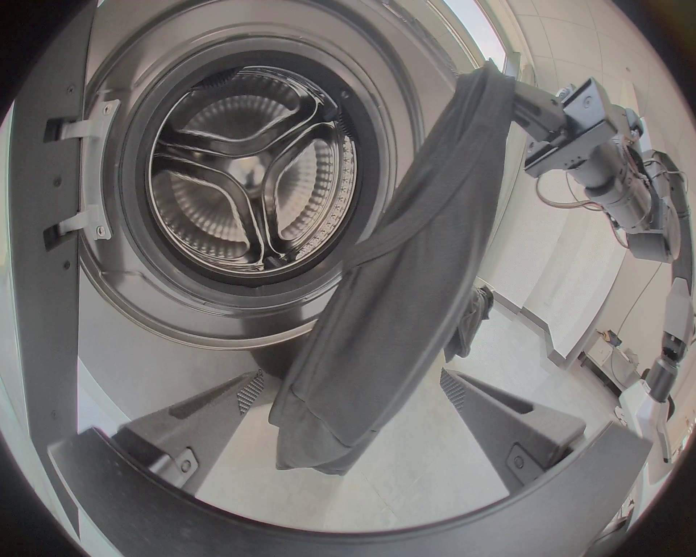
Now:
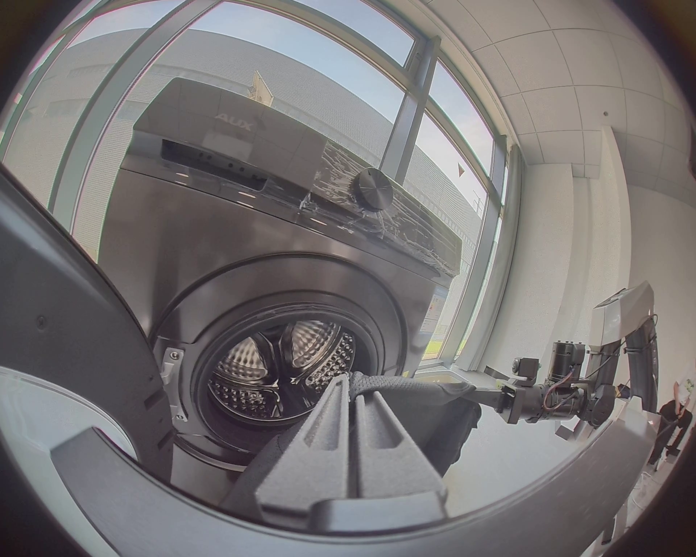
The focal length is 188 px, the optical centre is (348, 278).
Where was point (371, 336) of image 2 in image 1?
[380, 118]
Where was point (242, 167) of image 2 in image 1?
out of view
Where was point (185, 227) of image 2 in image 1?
out of view
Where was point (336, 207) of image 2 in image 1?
out of view
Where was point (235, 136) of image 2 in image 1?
out of view
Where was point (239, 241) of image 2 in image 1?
out of view
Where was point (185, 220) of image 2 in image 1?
out of view
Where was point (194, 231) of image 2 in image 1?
out of view
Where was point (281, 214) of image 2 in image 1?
out of view
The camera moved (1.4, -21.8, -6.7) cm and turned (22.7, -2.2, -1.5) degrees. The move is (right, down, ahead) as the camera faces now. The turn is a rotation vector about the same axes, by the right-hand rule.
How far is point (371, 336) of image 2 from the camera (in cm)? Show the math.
Match in image 1: (380, 118)
Lens distortion: too large to triangulate
Depth ≈ 32.7 cm
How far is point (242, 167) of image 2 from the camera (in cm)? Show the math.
Match in image 1: out of view, so can't triangulate
Depth ≈ 16.3 cm
